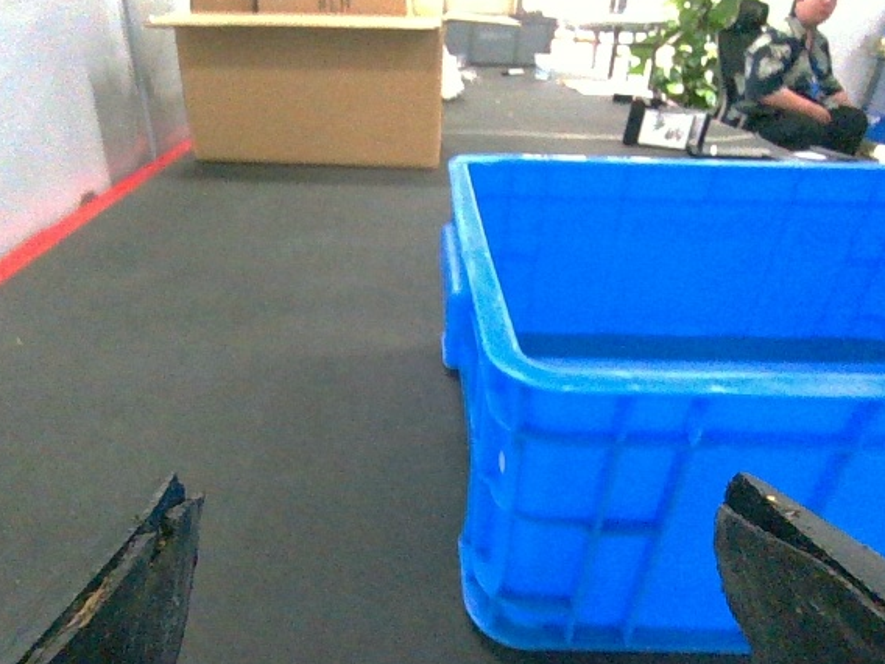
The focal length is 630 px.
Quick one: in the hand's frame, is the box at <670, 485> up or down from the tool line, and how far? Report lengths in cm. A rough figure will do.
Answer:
Down 10 cm
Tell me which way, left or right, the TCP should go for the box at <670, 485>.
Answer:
Right
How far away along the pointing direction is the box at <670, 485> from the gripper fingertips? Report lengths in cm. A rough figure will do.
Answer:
12 cm
